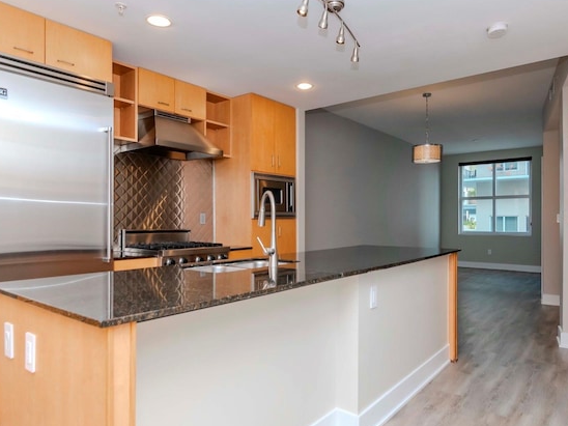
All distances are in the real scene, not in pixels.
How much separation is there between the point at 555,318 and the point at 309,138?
12.5ft

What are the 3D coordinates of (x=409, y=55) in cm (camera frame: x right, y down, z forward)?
(100, -125, 317)

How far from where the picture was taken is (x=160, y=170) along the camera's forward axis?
13.2 feet

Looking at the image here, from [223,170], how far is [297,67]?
4.80 ft

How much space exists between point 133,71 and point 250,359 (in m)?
2.70

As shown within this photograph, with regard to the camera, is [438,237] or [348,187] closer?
[348,187]

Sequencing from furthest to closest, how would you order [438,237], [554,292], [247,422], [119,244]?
[438,237] > [554,292] > [119,244] > [247,422]

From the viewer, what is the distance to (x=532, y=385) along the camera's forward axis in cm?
288

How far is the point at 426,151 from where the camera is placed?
4.80 m

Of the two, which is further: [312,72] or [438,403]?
[312,72]

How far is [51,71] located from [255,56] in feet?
4.69

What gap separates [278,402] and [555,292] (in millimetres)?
5318

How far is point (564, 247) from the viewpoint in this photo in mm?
3728

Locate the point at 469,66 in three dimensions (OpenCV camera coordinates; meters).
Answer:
(1.57, -1.24, 3.36)

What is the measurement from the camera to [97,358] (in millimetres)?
1144

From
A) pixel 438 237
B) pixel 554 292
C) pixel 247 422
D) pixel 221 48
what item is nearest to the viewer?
pixel 247 422

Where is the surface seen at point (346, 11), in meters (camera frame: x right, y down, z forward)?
(0.39, -1.26, 2.51)

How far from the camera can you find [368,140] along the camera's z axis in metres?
6.90

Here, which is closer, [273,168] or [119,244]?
[119,244]

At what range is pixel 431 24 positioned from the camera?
8.69 ft

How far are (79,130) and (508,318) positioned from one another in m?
4.88

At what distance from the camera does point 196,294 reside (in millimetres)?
1368

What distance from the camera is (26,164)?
2.54 m
